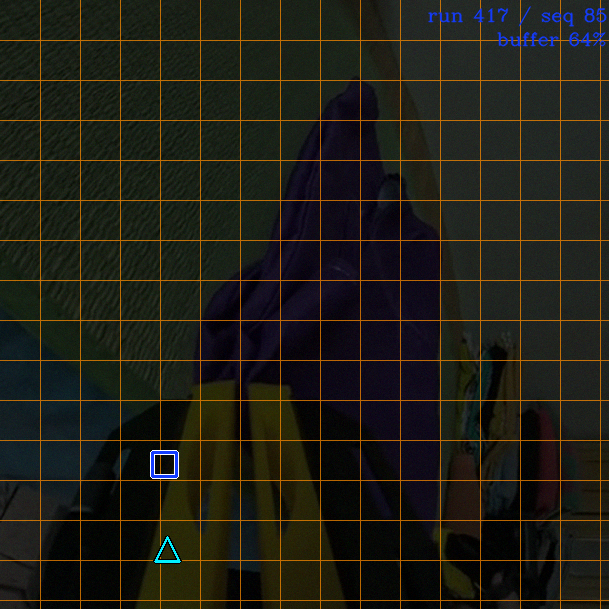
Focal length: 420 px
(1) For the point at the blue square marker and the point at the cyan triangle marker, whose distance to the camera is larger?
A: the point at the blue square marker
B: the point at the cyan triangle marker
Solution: A
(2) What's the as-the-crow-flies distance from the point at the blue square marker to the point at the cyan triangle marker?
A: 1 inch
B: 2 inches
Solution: A
